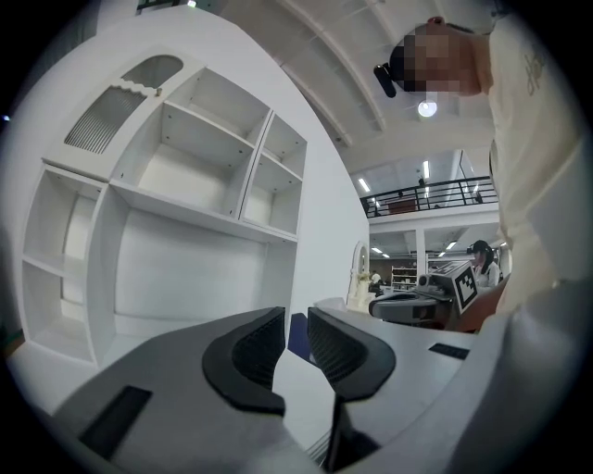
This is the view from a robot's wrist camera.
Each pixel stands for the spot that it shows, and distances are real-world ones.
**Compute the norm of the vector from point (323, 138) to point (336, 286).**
Roughly 5.6 feet in a straight line.

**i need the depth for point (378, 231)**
It's about 13.2 feet away.

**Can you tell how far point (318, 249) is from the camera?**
Point (318, 249) sits about 3.8 feet away.

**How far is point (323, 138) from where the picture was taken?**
Point (323, 138) sits about 4.8 feet away.

